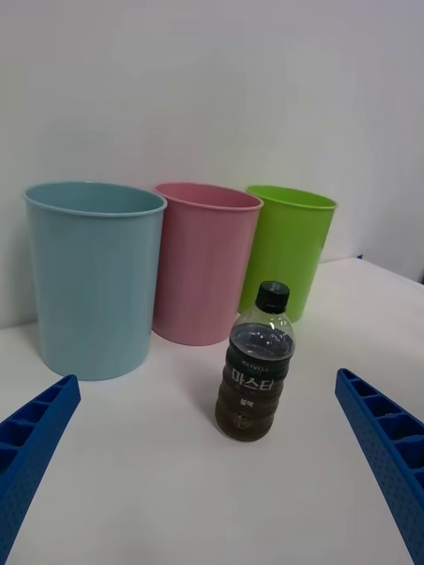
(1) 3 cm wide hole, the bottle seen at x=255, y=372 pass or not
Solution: No.
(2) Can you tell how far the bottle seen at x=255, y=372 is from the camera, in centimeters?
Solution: 34.6 cm.
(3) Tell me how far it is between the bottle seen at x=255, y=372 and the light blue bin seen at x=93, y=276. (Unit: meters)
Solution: 0.204 m.
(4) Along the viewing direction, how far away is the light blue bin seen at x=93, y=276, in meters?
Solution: 0.384 m.
